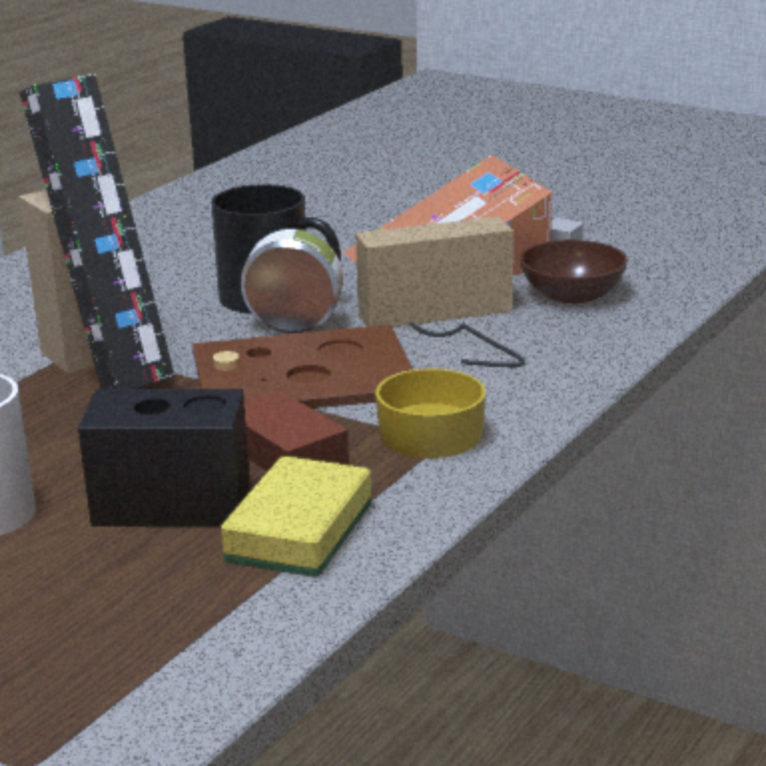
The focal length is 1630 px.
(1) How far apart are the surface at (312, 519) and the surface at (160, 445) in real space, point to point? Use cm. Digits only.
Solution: 11.7
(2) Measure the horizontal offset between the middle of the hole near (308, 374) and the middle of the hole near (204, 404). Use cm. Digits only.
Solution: 20.5
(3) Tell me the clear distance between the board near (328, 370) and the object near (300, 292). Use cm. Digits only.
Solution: 1.2
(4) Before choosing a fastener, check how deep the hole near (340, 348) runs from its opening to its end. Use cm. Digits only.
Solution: 0.3
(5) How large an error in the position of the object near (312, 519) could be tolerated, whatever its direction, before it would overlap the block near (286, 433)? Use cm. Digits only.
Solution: 0.6
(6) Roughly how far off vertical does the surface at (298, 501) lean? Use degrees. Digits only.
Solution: 90
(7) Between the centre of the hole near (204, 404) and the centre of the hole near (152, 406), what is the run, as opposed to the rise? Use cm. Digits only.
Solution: 3.6
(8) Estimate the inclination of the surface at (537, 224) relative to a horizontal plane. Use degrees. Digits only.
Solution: 90
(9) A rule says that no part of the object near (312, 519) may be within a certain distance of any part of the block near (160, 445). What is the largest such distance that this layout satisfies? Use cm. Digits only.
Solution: 0.8
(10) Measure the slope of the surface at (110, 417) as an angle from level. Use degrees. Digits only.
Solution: 2
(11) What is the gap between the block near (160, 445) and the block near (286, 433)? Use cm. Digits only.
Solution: 2.2
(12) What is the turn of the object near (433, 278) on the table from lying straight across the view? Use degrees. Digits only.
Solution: 16
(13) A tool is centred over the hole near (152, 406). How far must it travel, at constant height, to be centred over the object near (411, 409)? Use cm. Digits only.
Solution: 21.9
